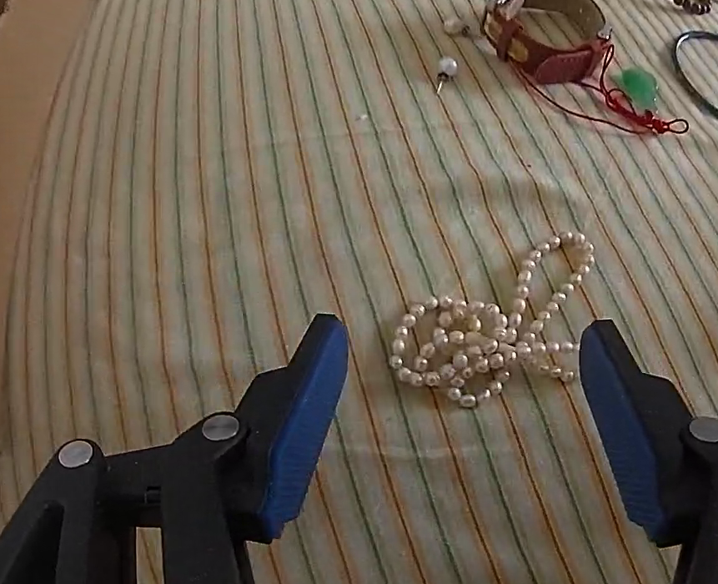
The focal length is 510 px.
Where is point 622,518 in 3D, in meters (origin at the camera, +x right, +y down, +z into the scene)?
(0.071, 0.069, 0.125)

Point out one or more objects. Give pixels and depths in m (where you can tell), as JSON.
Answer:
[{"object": "striped cloth", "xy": [256, 138], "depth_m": 0.183}, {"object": "white pearl necklace", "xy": [489, 329]}, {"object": "loose pearl", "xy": [446, 65], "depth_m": 0.189}]

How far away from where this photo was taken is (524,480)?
0.435 feet

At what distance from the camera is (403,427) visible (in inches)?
5.54

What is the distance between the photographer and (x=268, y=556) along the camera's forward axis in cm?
12.8

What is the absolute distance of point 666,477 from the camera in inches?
2.52

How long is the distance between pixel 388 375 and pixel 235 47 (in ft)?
0.511

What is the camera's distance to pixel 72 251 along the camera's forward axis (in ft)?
0.545

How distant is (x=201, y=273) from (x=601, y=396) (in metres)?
0.123

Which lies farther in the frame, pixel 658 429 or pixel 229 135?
pixel 229 135

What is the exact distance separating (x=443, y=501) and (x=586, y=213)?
0.108 m

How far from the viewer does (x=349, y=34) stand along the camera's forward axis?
0.676 ft

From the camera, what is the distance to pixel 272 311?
0.512 ft

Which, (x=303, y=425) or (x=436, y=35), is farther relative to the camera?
(x=436, y=35)

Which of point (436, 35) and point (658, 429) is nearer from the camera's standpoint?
point (658, 429)

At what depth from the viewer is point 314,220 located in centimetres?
16.8

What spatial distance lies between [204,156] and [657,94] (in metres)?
0.196

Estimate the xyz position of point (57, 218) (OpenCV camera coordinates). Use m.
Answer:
(-0.118, -0.022, 0.172)
